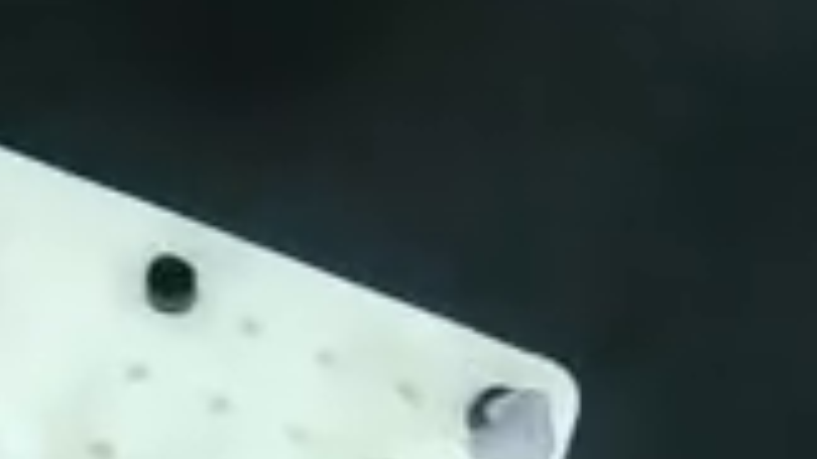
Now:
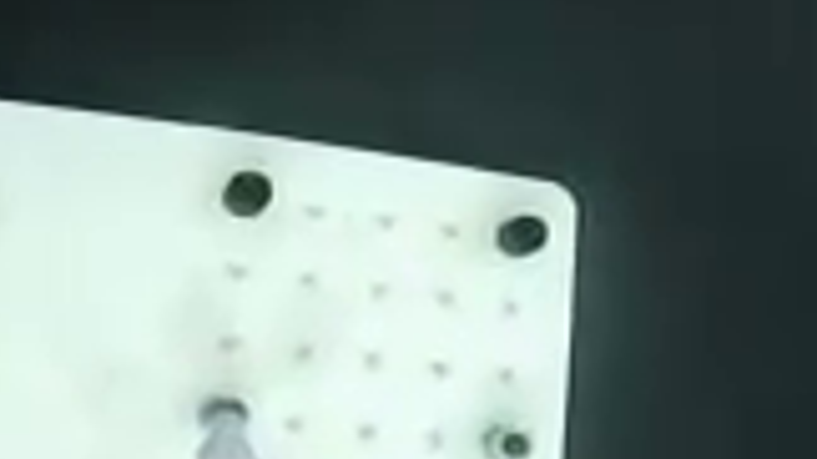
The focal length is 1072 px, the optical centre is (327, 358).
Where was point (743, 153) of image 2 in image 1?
[815, 388]
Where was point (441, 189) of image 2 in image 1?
[413, 340]
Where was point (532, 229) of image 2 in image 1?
[509, 409]
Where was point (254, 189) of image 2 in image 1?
[177, 280]
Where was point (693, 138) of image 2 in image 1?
[754, 357]
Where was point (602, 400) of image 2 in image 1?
out of view
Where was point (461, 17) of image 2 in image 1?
[495, 158]
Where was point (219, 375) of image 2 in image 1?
out of view
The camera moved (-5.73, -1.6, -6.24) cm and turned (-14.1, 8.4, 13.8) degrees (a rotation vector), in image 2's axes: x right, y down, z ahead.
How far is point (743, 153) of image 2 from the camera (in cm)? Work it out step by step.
In image 1: (815, 388)
Lens distortion: too large to triangulate
Depth ≈ 33.3 cm
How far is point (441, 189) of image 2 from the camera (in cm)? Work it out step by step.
In image 1: (413, 340)
Lens distortion: small
Corrected for the turn = (413, 340) rotated by (14.1, -8.4, -13.8) degrees = (217, 70)
Parallax in x = 217 − 441 = -224 px
Pixels from centre = 217 − 327 = -110 px
Depth = (focal length × move right − pixels from centre × move ahead) ÷ parallax = (1072 × (-5.73) − (-110) × (-6.24)) ÷ (-224) = (-6142.56 − 686.4) ÷ (-224) = -6828.96 ÷ (-224) = 30.5 cm
